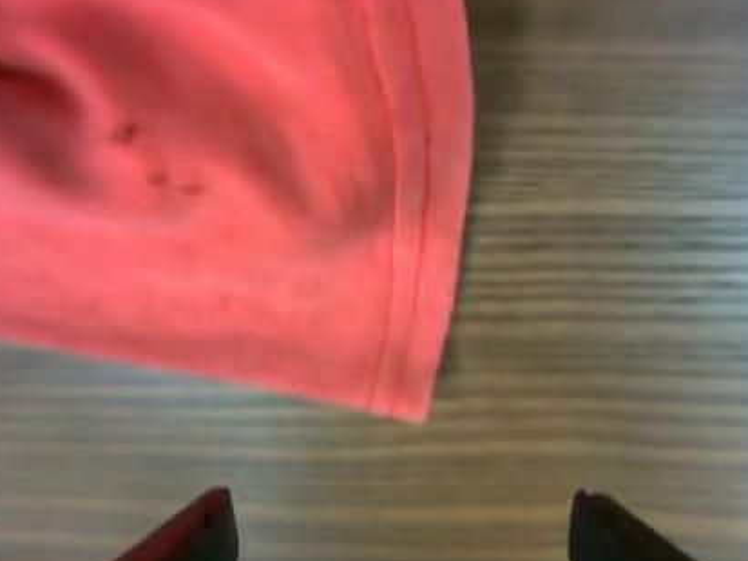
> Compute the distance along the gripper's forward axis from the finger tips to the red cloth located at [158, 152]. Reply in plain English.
Around 4.3 centimeters forward.
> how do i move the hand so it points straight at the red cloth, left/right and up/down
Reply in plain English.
Approximately 5.0 centimeters left and 5.0 centimeters up.
